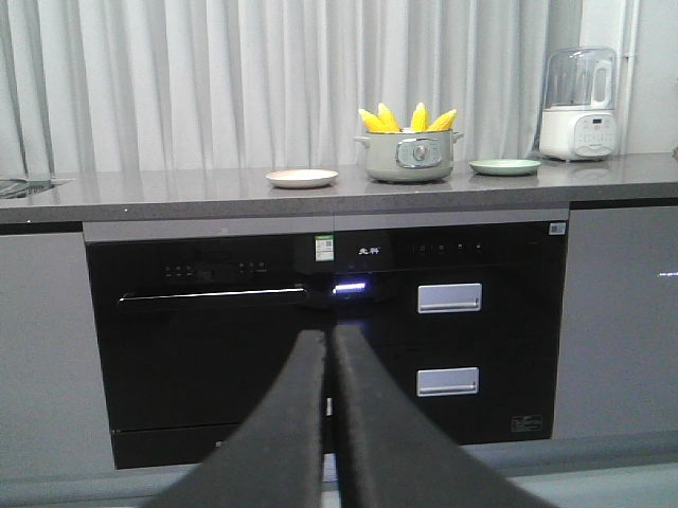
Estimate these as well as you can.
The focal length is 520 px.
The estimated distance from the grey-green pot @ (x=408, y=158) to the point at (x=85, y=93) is 3.8 feet.
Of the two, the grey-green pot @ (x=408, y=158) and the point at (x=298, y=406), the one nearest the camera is the point at (x=298, y=406).
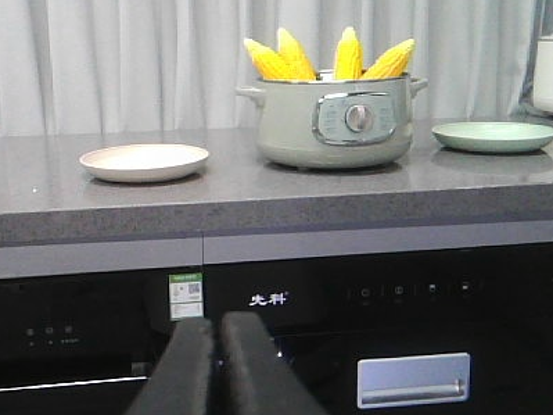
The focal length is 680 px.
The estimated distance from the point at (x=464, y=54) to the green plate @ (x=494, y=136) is 1.4 feet.
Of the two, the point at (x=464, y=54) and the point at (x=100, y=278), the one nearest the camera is the point at (x=100, y=278).
